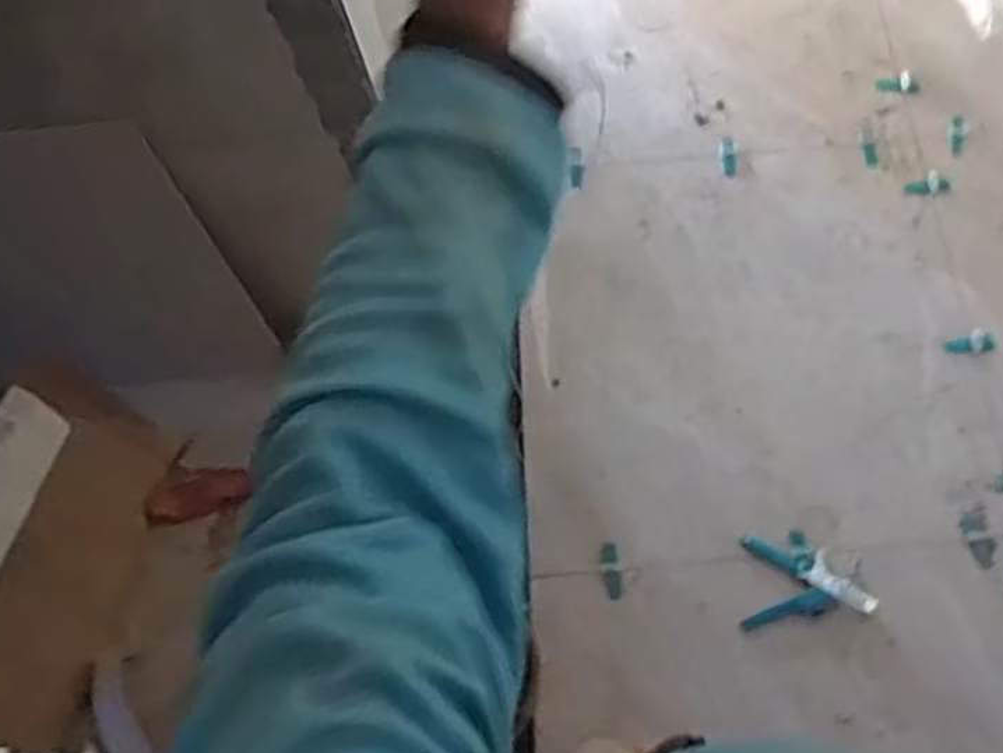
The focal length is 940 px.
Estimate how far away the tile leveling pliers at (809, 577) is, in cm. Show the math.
Edge pixels: (746, 617), (871, 616)
Physical size across the view ≈ 19.5 cm
Apparent size = sqrt((871 - 746)^2 + (617 - 616)^2) = 125 px
Depth = focal length * physical size / apparent size = 940 * 19.5 / 125 = 146.6 cm
